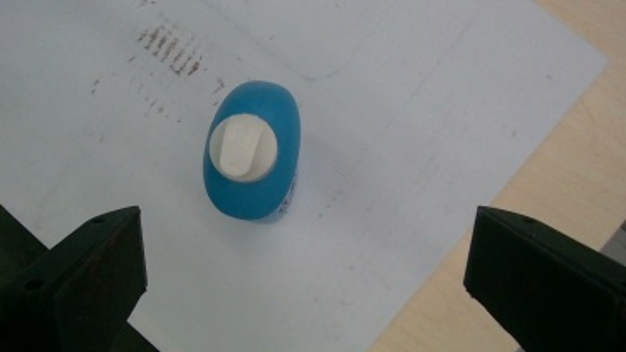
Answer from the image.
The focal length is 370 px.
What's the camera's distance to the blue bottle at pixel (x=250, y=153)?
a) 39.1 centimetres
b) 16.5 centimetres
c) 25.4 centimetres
b) 16.5 centimetres
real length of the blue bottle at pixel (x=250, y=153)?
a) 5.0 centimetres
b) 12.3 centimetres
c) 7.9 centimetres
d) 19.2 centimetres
c) 7.9 centimetres
